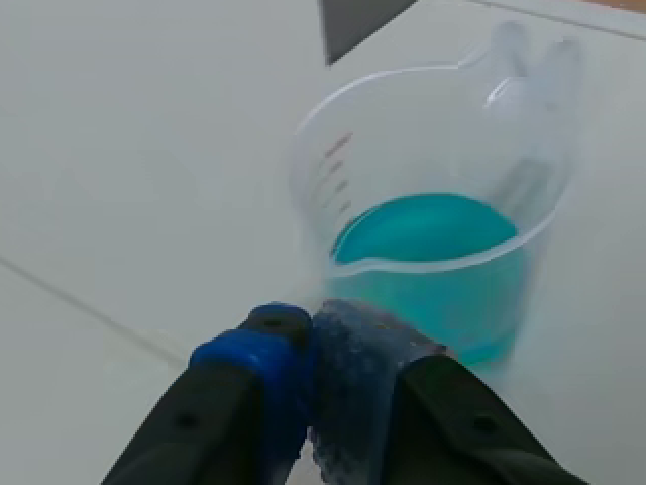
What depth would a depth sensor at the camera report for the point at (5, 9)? 52.0 centimeters
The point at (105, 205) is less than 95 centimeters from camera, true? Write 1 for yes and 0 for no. 1
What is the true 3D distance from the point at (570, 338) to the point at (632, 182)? 8.3 centimeters
